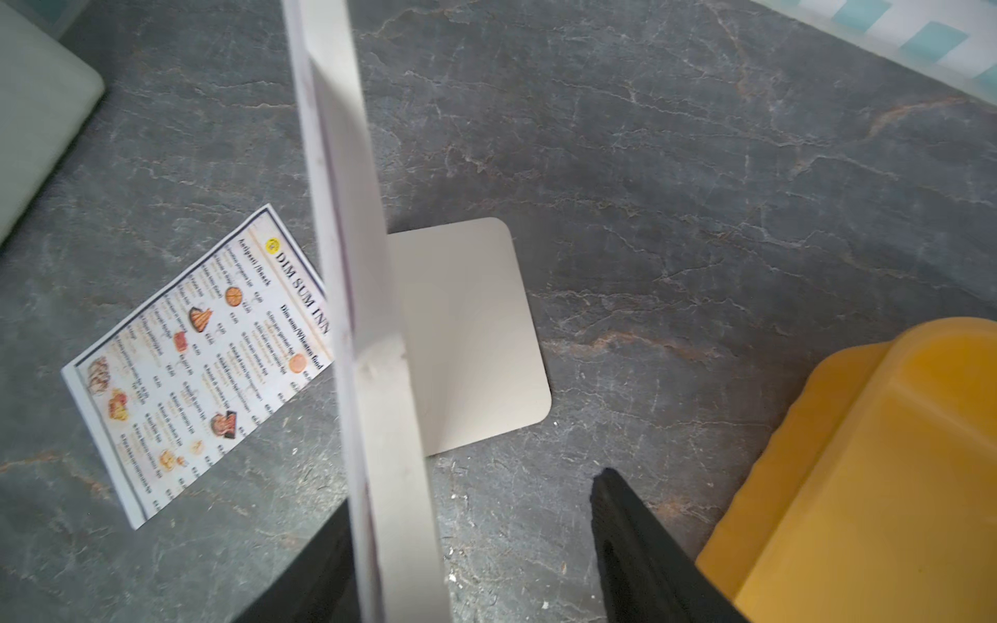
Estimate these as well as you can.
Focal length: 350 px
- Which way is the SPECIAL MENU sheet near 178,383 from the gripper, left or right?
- Left!
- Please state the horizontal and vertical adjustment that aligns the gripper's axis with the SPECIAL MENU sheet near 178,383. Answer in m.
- You'd move 0.251 meters left and 0.091 meters down.
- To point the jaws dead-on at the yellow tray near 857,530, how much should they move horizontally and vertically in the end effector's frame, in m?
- You'd move 0.239 meters right and 0.140 meters down.
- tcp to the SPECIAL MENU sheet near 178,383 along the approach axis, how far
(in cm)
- Something like 15.7 centimeters.
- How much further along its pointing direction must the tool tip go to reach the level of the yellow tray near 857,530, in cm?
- 8.2 centimeters from the fingertips.
